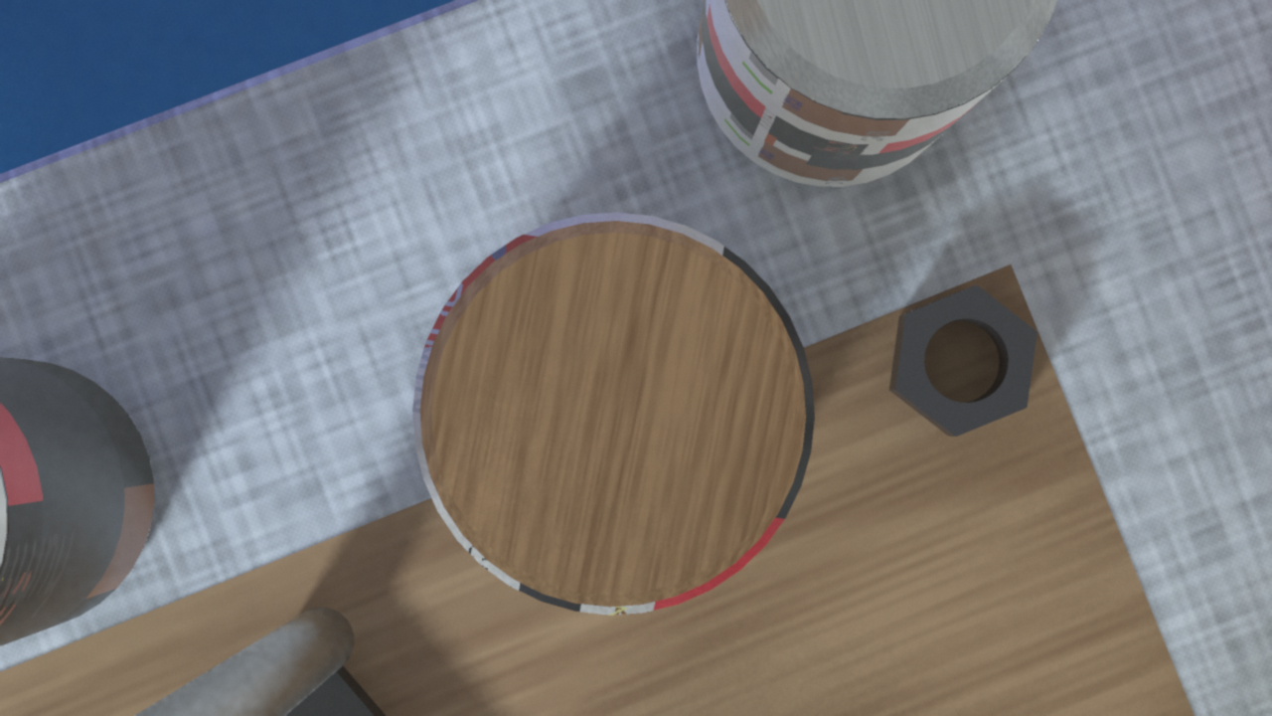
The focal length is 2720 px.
1 cm wide hole, the nut pass or not
1: No
2: Yes
1
Along the viewing direction, how far away is the nut?
1: 35.8 cm
2: 52.6 cm
2
The jar is how far from the camera?
1: 42.1 cm
2: 85.2 cm
3: 20.8 cm
1
